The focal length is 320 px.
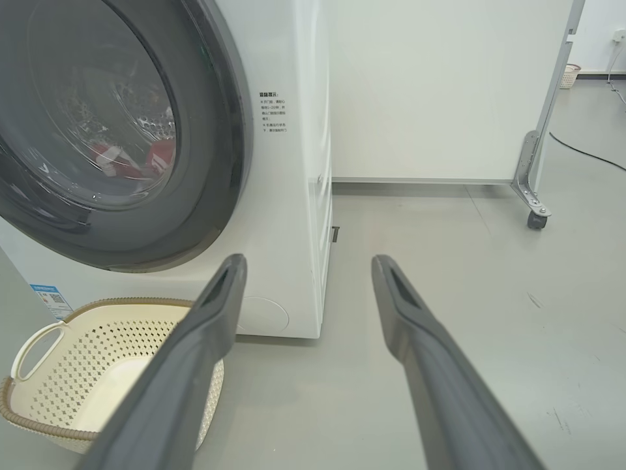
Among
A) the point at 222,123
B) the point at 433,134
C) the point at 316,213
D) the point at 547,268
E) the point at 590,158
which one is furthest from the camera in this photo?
the point at 590,158

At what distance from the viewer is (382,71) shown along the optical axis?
901mm

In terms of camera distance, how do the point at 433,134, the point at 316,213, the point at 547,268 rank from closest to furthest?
the point at 316,213, the point at 547,268, the point at 433,134

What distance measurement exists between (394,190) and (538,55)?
52.3 cm

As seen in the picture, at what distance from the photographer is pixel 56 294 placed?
59.8 cm

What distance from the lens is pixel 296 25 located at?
33.5cm

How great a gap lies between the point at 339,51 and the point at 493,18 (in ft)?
1.222

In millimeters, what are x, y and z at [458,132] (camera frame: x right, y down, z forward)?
(419, -296, 970)

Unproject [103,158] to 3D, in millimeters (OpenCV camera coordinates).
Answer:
(-348, -128, 518)

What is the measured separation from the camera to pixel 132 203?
470mm

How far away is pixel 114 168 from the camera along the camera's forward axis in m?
0.527

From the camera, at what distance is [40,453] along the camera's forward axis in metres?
0.456

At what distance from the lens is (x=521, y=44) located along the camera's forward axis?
82.8 centimetres

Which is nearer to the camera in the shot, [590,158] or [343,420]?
[343,420]

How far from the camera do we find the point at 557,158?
1.366 meters

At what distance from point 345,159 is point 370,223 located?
0.737ft

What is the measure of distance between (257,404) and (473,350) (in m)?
0.419

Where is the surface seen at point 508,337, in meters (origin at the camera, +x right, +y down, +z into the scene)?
(0.388, 0.202, 0.642)

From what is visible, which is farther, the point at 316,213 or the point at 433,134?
the point at 433,134

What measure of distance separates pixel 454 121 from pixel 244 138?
0.789 meters

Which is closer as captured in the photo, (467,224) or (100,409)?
(100,409)

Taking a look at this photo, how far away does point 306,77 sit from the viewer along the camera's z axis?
0.371 m

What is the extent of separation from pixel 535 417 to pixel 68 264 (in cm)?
83.7
